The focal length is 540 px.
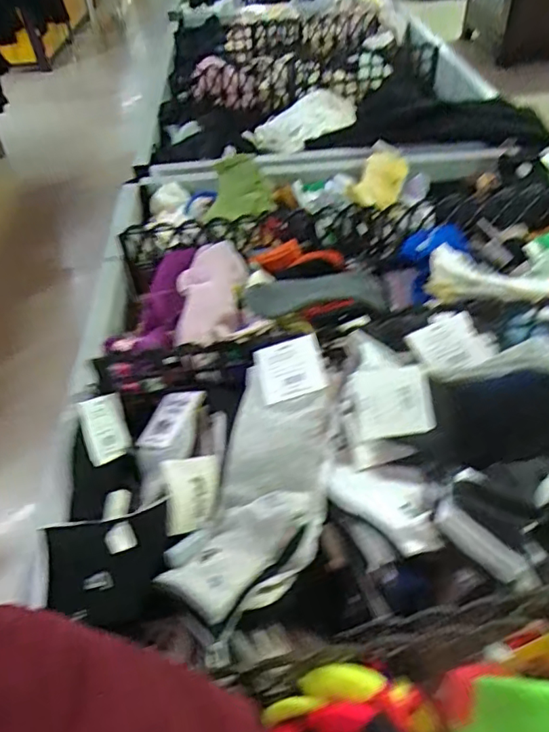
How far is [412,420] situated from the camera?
527mm

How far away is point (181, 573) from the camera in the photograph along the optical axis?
455 millimetres

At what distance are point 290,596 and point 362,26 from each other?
196.9 centimetres

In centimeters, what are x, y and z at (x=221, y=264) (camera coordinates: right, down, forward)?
(-7.5, -14.5, 77.4)

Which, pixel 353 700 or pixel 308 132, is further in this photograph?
pixel 308 132

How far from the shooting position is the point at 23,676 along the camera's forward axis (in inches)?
9.92

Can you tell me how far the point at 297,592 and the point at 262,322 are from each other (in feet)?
1.015

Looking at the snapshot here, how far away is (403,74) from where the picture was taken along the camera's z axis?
1.538 m

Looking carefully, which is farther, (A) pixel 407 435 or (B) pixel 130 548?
(A) pixel 407 435

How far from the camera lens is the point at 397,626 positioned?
386 mm

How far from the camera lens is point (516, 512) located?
426 mm

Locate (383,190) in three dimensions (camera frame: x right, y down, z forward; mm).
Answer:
(192, -311, 954)

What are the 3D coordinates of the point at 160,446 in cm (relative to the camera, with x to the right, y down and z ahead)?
(-12.3, 8.7, 57.9)

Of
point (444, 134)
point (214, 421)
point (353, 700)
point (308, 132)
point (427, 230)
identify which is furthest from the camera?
point (308, 132)

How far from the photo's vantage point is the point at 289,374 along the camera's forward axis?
1.872 feet

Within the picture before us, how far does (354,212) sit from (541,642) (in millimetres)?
615

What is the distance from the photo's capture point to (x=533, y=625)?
0.387 metres

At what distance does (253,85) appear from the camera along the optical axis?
149.2cm

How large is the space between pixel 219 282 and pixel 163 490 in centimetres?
32.3

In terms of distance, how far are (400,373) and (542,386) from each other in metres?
0.131

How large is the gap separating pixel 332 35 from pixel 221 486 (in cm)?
183.2

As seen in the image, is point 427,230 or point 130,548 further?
point 427,230

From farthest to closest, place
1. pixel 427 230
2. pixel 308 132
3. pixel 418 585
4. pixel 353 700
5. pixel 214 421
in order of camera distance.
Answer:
pixel 308 132, pixel 427 230, pixel 214 421, pixel 418 585, pixel 353 700
